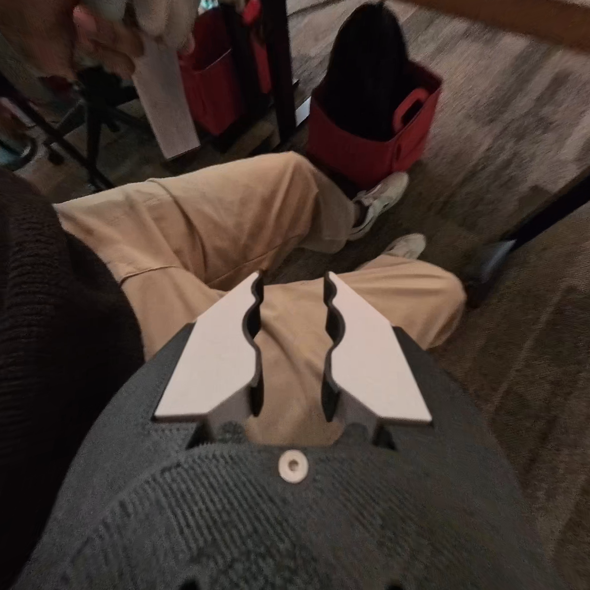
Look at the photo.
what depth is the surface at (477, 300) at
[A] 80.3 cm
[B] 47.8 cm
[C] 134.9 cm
[A]
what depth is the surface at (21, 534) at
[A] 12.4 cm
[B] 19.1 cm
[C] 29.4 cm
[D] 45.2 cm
[A]
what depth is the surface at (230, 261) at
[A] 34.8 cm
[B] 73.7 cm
[A]
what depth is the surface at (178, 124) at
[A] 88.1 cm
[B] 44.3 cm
[A]
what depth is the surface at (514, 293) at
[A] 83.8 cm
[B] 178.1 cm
[A]
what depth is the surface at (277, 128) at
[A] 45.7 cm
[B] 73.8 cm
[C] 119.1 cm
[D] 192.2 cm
[C]
